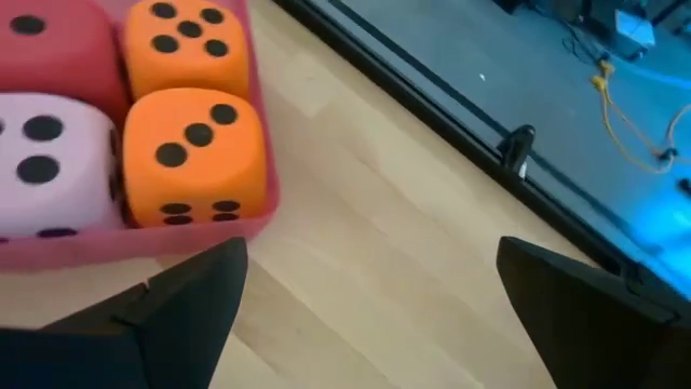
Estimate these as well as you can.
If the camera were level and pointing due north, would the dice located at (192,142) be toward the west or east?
West.
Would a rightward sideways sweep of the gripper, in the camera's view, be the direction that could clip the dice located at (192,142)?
No.
